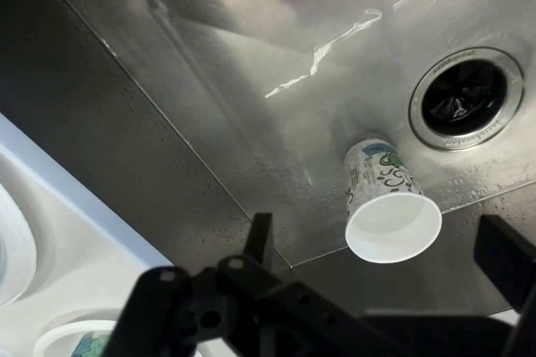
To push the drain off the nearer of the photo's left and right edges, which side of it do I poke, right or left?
left
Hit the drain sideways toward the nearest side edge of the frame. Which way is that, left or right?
right
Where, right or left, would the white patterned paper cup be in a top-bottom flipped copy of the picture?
right
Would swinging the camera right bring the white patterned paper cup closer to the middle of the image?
yes
